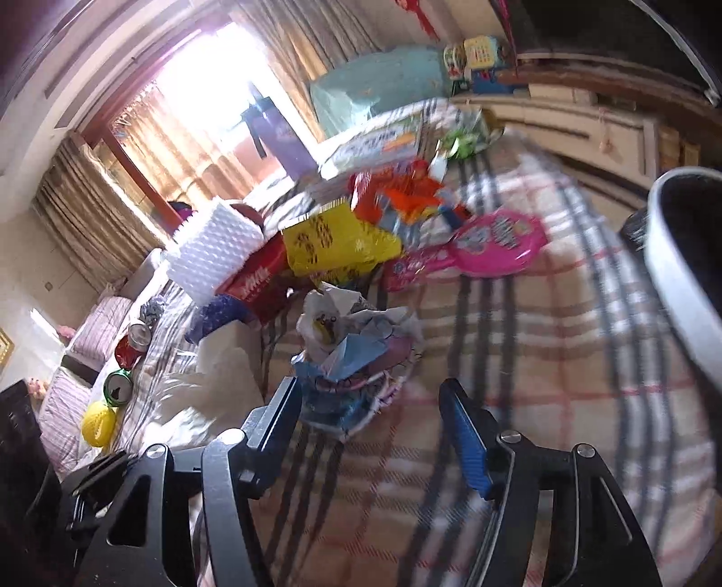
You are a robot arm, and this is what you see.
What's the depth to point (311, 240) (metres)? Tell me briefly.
Around 0.160m.

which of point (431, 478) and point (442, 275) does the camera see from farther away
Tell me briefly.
Point (442, 275), I'd say.

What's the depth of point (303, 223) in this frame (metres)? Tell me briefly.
Depth: 0.162m.

